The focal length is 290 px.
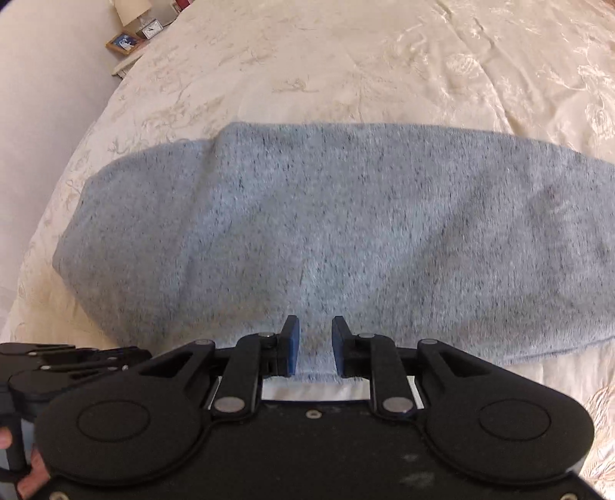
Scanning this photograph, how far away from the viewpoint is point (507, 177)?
0.17 metres

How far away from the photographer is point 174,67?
1.555ft

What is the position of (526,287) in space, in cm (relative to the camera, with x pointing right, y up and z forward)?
(13.9, -2.1, 15.0)

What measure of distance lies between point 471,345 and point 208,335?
0.17 m

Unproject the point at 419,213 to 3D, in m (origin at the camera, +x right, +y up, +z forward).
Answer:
(0.068, 0.028, 0.178)

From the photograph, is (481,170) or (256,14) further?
(256,14)

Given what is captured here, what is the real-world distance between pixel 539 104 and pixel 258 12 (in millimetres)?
641

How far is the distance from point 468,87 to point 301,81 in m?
0.19

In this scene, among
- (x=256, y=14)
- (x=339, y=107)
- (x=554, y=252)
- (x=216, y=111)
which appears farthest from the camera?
(x=256, y=14)

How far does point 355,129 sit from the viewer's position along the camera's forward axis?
200 mm

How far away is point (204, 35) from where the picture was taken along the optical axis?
53.3 centimetres

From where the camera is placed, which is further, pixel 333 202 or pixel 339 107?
pixel 339 107

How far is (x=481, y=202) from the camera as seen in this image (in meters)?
0.17

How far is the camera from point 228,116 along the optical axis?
307 mm

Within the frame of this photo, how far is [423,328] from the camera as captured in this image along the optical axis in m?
0.16

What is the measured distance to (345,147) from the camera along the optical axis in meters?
0.20

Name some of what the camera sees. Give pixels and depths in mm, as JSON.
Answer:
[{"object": "cream bedspread", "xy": [346, 57], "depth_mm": 296}]

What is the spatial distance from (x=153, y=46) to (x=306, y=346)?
1126mm
